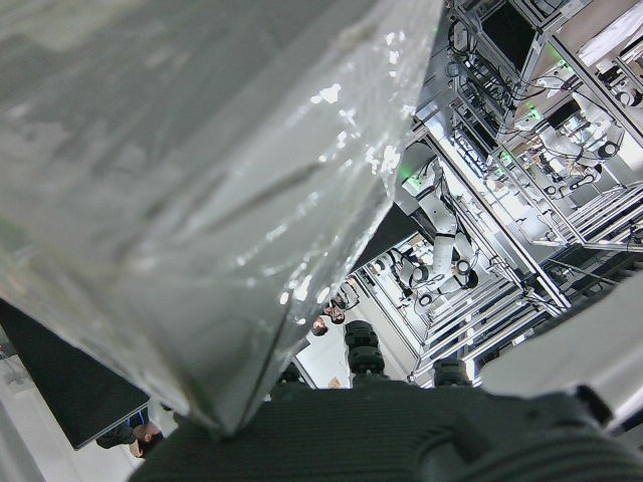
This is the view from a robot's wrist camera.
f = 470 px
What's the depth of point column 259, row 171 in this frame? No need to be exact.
174mm
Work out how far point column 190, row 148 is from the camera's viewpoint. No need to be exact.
166mm
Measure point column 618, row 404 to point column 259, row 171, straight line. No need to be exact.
137mm
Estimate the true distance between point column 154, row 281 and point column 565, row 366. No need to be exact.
133mm
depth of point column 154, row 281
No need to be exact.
142mm
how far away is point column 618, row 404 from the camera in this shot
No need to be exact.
134mm
